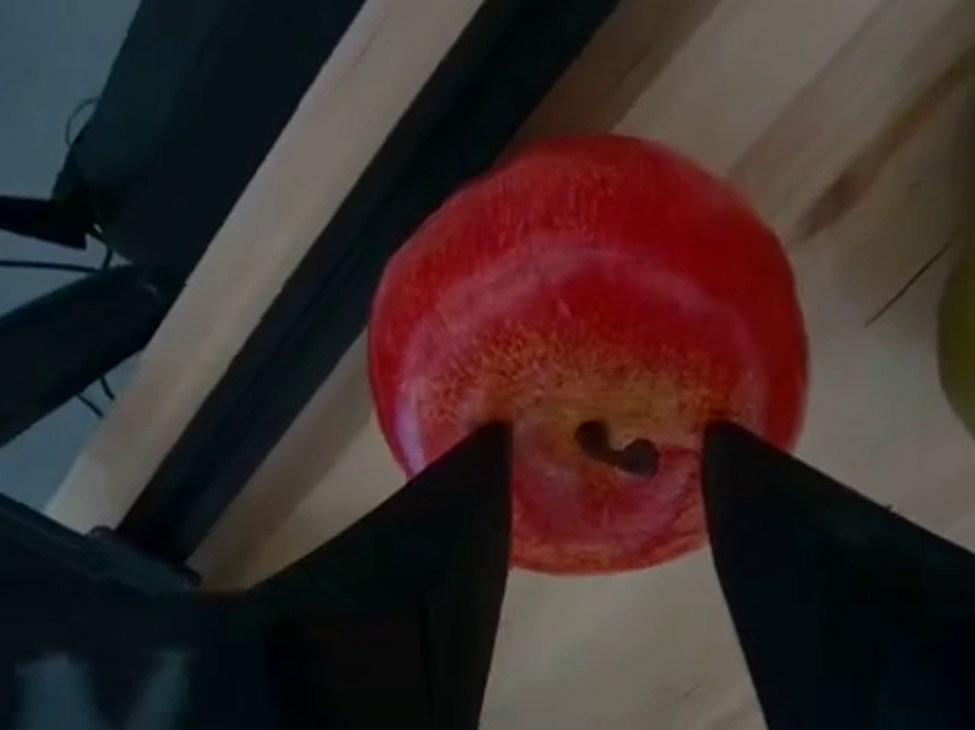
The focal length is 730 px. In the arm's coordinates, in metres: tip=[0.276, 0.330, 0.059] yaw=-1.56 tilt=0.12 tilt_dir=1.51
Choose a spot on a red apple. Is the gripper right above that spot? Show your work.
Red apple: pixel (585, 340)
Where the gripper would land: (620, 460)
Offset right in the picture ~ -0.005 m
Offset up in the picture ~ 0.020 m
Picture right, in the arm's axes = (cos(yaw), sin(yaw)) = (cos(-1.56), sin(-1.56)) = (0.011, -1.000)
Picture up, in the arm's axes = (-sin(yaw), cos(yaw)) = (1.000, 0.011)
Move = offset right * picture right + offset up * picture up = -0.005 * (0.011, -1.000) + 0.020 * (1.000, 0.011) = (0.020, 0.005) m
Goal = tip + move = (0.276, 0.330) + (0.020, 0.005) = (0.296, 0.335) m
Distance to move = sqrt(0.020**2 + 0.005**2) = 0.021 m
Lined up (within 0.02 m)? 0.021 >= 0.02, so no
